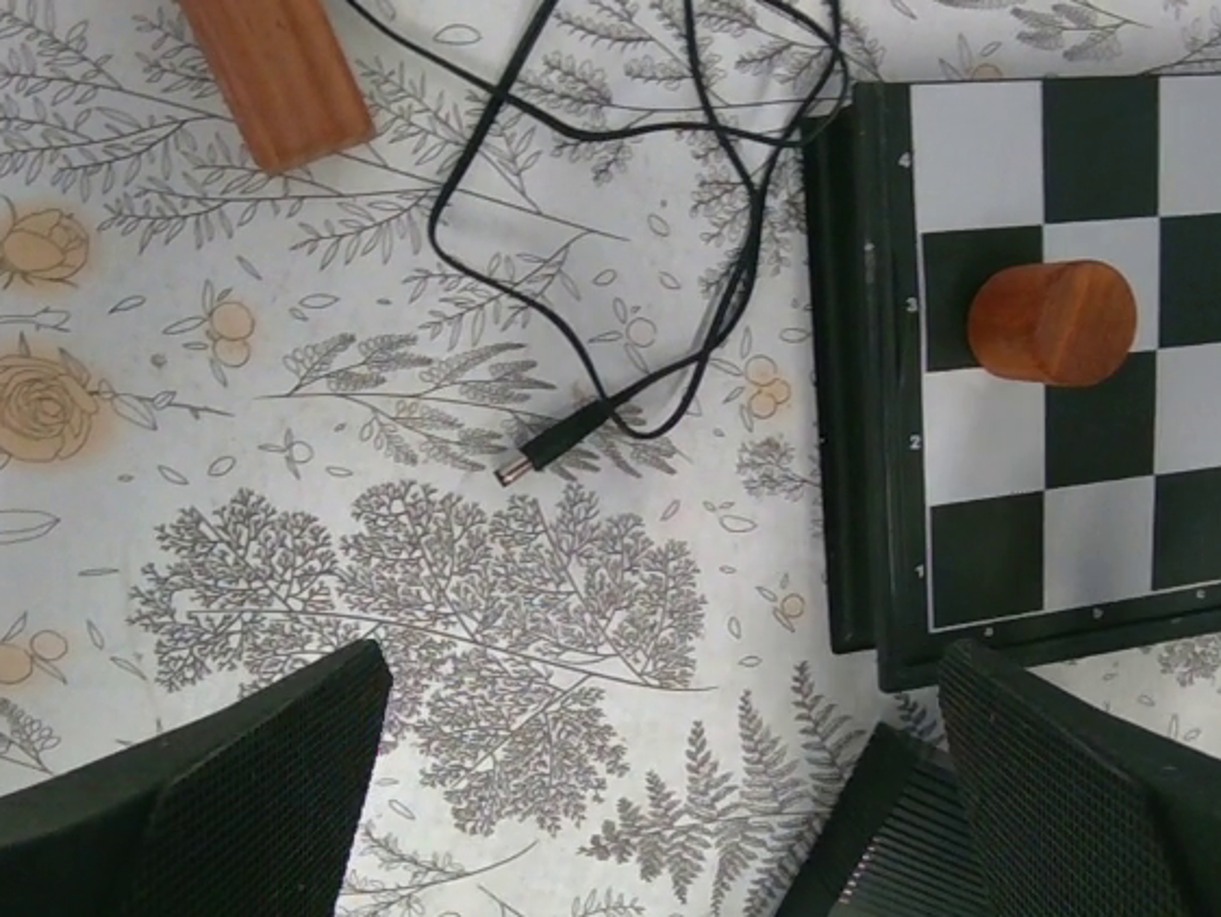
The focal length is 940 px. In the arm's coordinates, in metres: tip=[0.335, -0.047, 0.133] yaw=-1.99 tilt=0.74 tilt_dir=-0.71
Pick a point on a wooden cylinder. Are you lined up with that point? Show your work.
Wooden cylinder: at (1050, 309)
Going straight down, the gripper lands at: (564, 524)
Error right in the picture: about 0.105 m
Error up in the picture: about 0.058 m
Picture right, in the arm's axes = (cos(yaw), sin(yaw)) = (cos(-1.99), sin(-1.99)) = (-0.407, -0.913)
Picture up, in the arm's axes = (-sin(yaw), cos(yaw)) = (0.913, -0.407)
Move = error right * picture right + error up * picture up = 0.105 * (-0.407, -0.913) + 0.058 * (0.913, -0.407) = (0.010, -0.119) m
New position = tip + move = (0.335, -0.047) + (0.010, -0.119) = (0.345, -0.166) m
Length of the move = sqrt(0.010^2 + (-0.119)^2) = 0.119 m
Lined up (within 0.02 m)? 0.119 >= 0.02, so no
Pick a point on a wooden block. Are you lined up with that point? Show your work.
Wooden block: at (307, 66)
Going straight down, the gripper lands at: (564, 524)
Error right in the picture: about -0.060 m
Error up in the picture: about 0.113 m
Picture right, in the arm's axes = (cos(yaw), sin(yaw)) = (cos(-1.99), sin(-1.99)) = (-0.407, -0.913)
Picture up, in the arm's axes = (-sin(yaw), cos(yaw)) = (0.913, -0.407)
Move = error right * picture right + error up * picture up = -0.060 * (-0.407, -0.913) + 0.113 * (0.913, -0.407) = (0.128, 0.009) m
New position = tip + move = (0.335, -0.047) + (0.128, 0.009) = (0.463, -0.038) m
Length of the move = sqrt(0.128^2 + 0.009^2) = 0.128 m
Lined up (within 0.02 m)? 0.128 >= 0.02, so no
